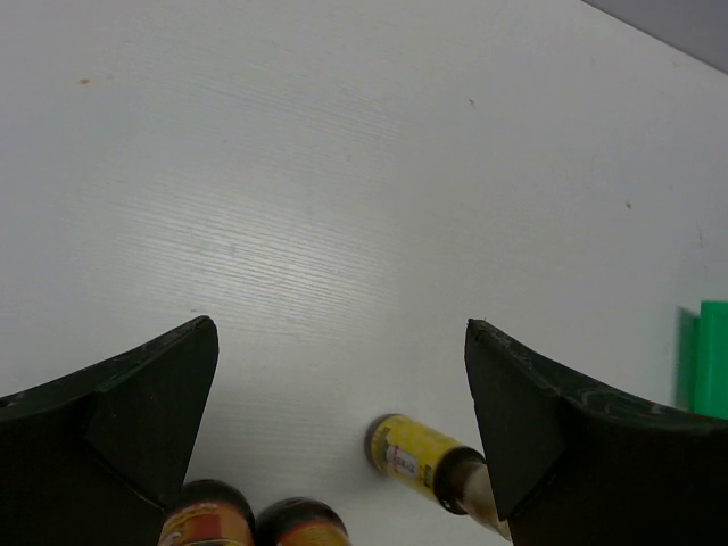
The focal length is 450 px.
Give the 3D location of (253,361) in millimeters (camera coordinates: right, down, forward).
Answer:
(-73, 60, 319)

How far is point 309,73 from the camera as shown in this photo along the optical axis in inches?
14.28

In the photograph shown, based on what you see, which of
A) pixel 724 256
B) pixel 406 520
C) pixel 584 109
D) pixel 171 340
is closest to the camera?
pixel 171 340

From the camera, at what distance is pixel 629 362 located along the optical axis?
1.438 ft

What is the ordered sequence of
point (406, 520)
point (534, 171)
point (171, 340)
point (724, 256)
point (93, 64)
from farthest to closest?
point (724, 256)
point (534, 171)
point (406, 520)
point (93, 64)
point (171, 340)

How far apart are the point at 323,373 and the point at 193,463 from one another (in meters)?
0.106

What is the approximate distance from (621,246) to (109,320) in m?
0.468

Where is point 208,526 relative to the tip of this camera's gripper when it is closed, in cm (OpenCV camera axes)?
(-7.1, 11.3, 8.2)

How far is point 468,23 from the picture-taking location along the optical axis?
42.4cm

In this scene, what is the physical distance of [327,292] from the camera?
13.54 inches

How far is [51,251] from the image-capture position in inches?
11.26

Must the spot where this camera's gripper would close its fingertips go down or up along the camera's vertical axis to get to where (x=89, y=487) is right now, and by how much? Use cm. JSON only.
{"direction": "down", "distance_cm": 2.1}

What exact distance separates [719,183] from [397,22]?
0.427 m

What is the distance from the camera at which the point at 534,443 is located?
9.1 cm

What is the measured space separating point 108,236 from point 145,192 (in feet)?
0.126

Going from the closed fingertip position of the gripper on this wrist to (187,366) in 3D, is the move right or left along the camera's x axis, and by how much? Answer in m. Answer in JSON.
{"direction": "left", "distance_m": 0.041}

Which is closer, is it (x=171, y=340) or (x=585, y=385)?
(x=585, y=385)

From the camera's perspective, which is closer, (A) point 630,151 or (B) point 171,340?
(B) point 171,340

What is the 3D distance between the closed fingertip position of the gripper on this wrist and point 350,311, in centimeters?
19.9

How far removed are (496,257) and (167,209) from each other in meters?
0.275

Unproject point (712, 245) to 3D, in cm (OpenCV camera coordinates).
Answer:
(40.7, -3.7, 50.2)

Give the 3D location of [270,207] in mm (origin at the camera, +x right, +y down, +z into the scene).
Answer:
(-64, -53, 338)

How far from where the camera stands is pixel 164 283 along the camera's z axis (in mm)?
306

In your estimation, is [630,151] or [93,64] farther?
[630,151]

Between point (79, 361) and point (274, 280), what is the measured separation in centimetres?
13.7

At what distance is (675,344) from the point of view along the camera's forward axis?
18.21 inches

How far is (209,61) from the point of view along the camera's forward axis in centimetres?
33.6
